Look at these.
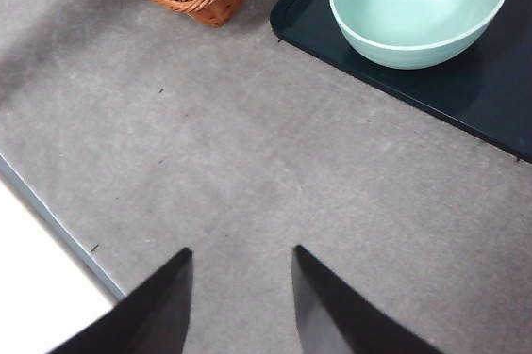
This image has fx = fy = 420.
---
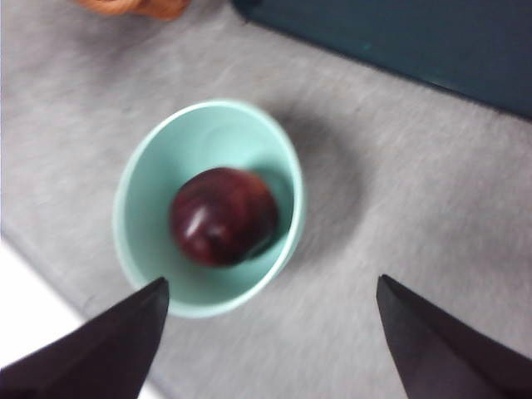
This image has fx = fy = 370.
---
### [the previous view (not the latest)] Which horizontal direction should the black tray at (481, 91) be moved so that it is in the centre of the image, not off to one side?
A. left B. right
A

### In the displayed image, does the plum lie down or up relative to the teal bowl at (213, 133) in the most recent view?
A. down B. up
A

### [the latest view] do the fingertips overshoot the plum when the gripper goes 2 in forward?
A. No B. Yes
A

